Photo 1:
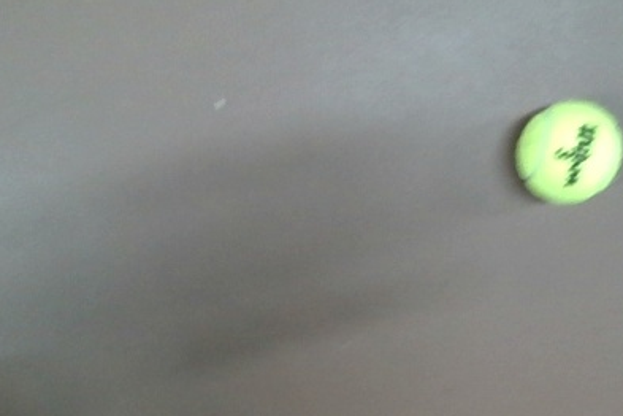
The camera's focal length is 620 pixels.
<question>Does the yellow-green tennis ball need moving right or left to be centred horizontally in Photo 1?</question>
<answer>left</answer>
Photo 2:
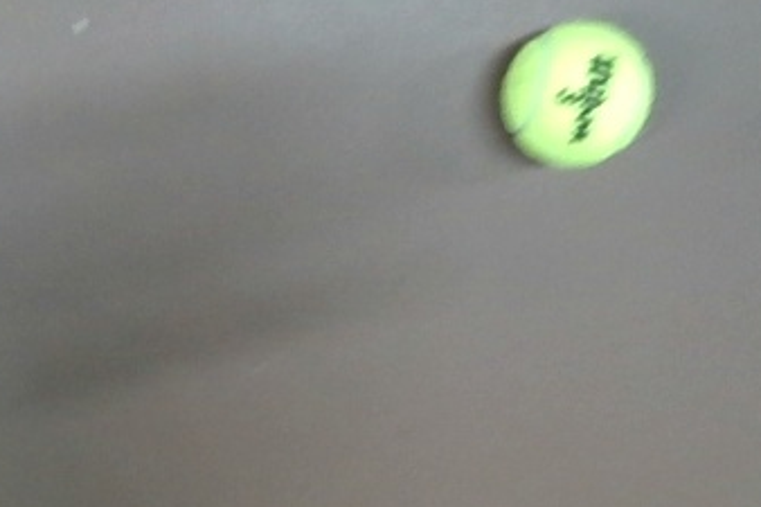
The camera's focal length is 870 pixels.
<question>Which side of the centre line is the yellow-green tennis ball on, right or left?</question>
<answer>right</answer>
